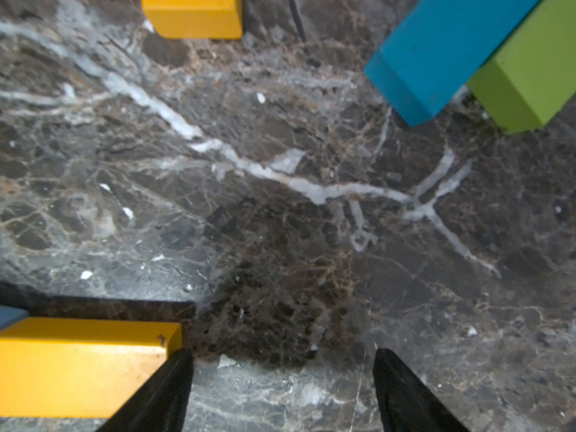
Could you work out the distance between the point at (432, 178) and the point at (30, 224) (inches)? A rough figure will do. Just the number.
6
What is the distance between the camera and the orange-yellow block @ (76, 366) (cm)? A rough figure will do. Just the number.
8
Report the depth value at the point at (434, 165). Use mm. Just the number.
103
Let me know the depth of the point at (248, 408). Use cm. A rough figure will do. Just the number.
11
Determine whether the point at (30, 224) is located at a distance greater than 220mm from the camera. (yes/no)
no
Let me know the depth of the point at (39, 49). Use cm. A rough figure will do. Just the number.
9
